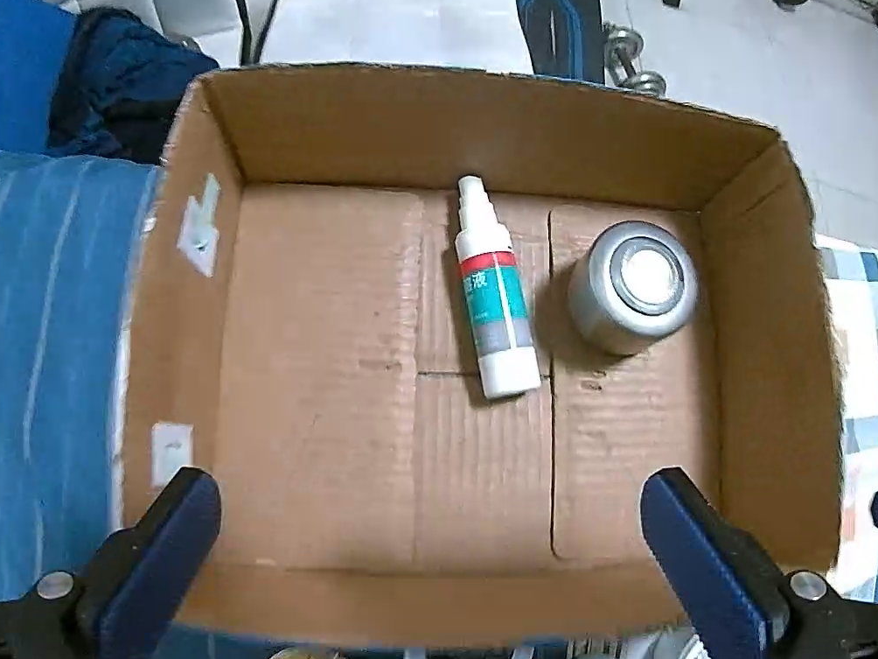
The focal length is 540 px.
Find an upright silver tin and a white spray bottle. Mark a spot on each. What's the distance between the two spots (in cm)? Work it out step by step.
Upright silver tin: pixel (635, 288), depth ≈ 28.2 cm
White spray bottle: pixel (495, 292), depth ≈ 30.2 cm
Difference across the image ≈ 7.7 cm
Depth difference = 30.2 - 28.2 = 2.0 cm
Distance = √(difference across the image² + depth difference²) = √(7.7² + 2.0²) = 8.0 cm
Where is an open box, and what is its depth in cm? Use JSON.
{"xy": [766, 336], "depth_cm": 28.1}
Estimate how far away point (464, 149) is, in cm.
30.2
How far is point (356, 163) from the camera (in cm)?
31.5
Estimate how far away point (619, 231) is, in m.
0.285
